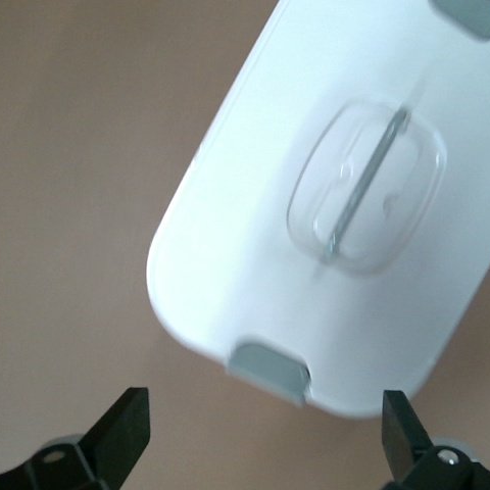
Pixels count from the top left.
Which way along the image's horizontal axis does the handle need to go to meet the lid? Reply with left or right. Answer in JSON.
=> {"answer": "left"}
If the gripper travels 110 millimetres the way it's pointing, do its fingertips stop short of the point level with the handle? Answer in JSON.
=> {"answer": true}
